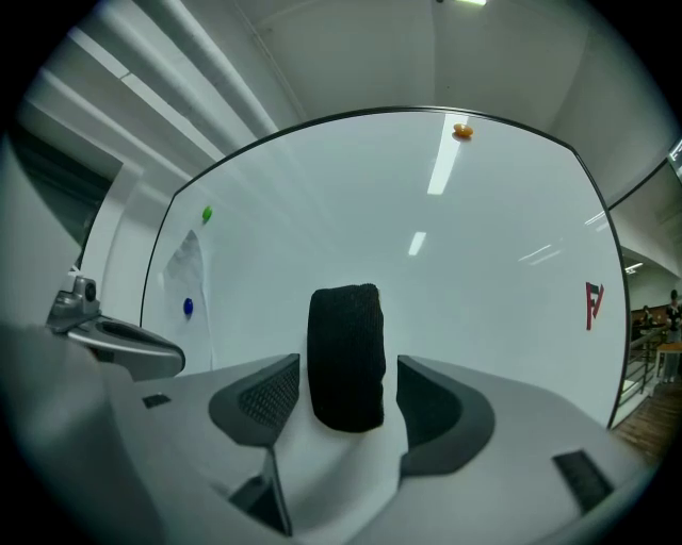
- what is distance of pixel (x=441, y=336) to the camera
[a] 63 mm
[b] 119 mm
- [b]
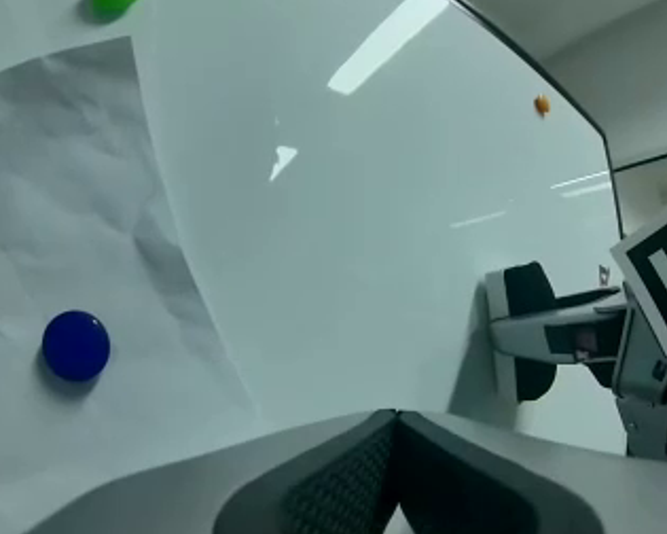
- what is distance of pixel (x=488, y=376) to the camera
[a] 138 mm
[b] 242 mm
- [b]
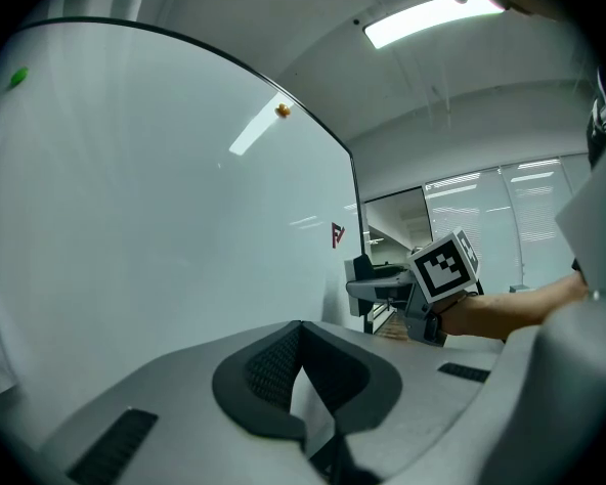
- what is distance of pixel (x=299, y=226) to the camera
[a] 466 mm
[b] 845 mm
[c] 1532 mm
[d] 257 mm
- [d]
